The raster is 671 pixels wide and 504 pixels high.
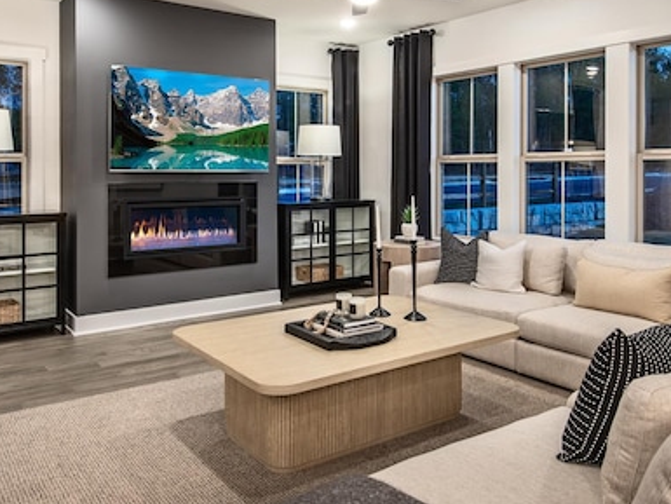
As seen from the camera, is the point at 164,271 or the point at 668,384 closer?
the point at 668,384

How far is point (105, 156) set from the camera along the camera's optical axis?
5.11 meters

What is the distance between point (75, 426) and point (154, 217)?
2.44 meters

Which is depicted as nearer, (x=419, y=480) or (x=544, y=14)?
(x=419, y=480)

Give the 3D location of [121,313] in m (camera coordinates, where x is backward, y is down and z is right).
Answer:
(-5.27, 0.49, -1.72)

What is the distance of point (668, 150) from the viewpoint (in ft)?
15.0

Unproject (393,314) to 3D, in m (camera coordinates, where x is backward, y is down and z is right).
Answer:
(-3.64, 0.35, 0.32)

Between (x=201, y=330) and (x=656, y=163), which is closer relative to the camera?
(x=201, y=330)

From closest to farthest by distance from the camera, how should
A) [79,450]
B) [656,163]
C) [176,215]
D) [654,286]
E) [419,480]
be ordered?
[419,480]
[79,450]
[654,286]
[656,163]
[176,215]

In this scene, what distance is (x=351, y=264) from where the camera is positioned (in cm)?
698

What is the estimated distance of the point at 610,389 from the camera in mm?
1782

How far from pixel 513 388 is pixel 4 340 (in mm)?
3702

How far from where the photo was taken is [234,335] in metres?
3.17

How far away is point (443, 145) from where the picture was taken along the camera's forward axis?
6.35 m

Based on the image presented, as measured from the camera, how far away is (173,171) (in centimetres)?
541

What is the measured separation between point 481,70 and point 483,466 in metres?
4.55

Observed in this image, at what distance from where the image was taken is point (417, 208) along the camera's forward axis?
20.8ft

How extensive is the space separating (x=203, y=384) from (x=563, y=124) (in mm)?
3485

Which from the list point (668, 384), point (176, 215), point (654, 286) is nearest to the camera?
point (668, 384)

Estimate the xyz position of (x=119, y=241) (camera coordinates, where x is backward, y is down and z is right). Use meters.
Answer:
(-5.24, -0.09, -1.73)

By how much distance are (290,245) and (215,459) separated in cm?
364

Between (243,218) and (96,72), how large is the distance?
1750 mm

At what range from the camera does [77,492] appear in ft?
8.57
